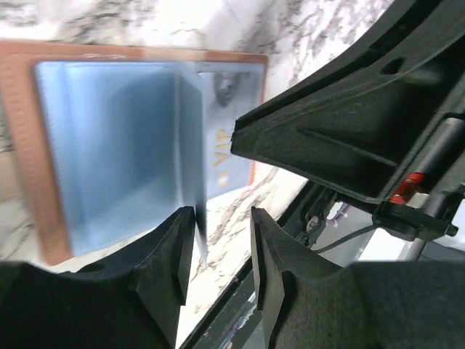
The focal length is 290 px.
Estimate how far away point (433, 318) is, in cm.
2.9
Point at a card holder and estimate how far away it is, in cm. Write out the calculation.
Location: (123, 121)
Endpoints: (52, 159), (203, 138)
Span in the image = √((203 - 52)² + (159 - 138)²) = 152 px
Actual span ≈ 6.9 cm
Depth = focal length × actual span / span in the image = 290 × 6.9 / 152 = 13.2 cm
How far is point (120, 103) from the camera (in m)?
0.133
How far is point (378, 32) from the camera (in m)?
0.132
